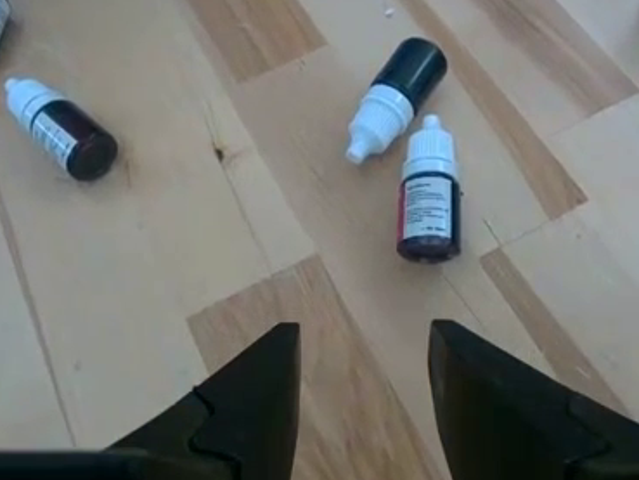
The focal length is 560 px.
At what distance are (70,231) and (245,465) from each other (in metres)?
0.150

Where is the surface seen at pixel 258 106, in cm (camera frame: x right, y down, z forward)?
(-2.2, -4.8, 20.4)

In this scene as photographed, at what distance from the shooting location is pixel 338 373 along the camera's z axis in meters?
0.165

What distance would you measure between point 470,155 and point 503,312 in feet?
0.184

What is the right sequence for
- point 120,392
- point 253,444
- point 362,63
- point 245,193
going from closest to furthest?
1. point 253,444
2. point 120,392
3. point 245,193
4. point 362,63

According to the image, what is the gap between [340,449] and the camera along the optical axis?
15.6cm

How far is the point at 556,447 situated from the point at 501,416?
0.043ft

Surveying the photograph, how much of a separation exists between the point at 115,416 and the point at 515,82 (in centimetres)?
17.5

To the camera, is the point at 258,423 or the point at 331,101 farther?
the point at 331,101

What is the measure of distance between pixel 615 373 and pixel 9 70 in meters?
0.237

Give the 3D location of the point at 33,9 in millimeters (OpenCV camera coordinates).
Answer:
(-116, -94, 228)

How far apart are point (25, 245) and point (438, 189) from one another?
0.136 metres

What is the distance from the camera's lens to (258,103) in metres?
0.205

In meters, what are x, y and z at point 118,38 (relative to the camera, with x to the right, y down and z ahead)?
(-0.079, -0.079, 0.220)

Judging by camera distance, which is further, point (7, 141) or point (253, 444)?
point (7, 141)

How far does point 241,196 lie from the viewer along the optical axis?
190 mm

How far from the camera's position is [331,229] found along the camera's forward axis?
0.183m

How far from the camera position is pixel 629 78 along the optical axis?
8.00 inches

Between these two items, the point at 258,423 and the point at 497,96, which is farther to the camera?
the point at 497,96

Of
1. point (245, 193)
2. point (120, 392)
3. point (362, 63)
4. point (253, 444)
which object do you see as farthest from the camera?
point (362, 63)

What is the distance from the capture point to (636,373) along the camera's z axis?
16.2 cm

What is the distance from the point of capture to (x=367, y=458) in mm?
155

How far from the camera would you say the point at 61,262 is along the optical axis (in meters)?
0.183
